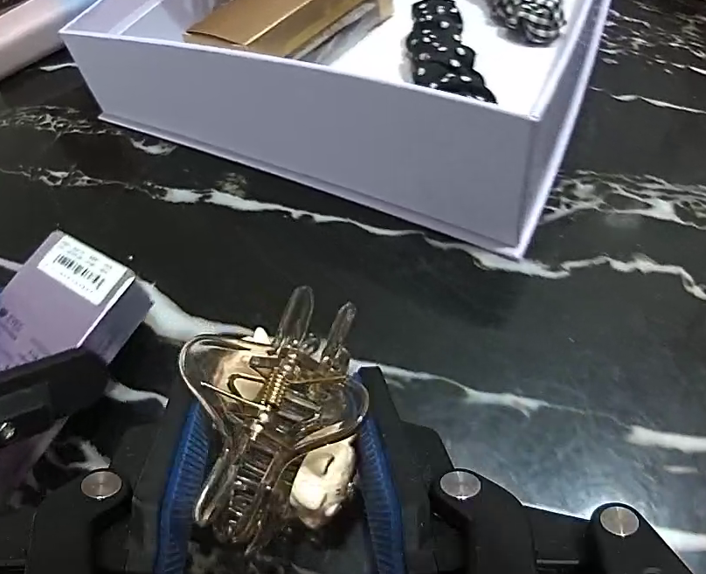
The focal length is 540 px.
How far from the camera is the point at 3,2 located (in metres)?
0.33

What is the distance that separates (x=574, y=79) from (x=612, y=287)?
76mm

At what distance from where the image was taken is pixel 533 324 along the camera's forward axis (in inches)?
6.44

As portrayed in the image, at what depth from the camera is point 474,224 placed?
175 mm

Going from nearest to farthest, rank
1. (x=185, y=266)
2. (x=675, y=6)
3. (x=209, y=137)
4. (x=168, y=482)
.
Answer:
(x=168, y=482) < (x=185, y=266) < (x=209, y=137) < (x=675, y=6)

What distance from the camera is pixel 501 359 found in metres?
0.16

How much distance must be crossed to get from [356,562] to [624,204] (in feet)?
0.50

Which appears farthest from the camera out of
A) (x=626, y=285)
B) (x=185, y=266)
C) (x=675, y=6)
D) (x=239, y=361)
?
(x=675, y=6)

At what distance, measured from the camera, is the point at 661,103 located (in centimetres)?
20.8

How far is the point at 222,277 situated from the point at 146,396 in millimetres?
51

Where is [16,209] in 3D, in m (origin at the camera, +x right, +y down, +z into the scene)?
(-0.168, -0.037, 0.230)

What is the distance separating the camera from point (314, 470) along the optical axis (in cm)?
10.5

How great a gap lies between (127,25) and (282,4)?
0.306 feet

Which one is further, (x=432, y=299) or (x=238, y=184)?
(x=238, y=184)

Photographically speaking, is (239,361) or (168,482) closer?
(168,482)

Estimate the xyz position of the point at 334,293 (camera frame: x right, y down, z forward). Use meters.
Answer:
(-0.006, 0.002, 0.180)

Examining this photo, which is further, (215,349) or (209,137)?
(209,137)

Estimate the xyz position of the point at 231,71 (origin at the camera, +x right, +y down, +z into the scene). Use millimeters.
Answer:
(-41, -75, 173)

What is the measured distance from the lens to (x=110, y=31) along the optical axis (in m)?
0.23

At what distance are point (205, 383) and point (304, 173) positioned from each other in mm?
113

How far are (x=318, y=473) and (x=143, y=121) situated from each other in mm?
199

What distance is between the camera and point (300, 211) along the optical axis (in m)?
0.20

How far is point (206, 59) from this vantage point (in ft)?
0.58
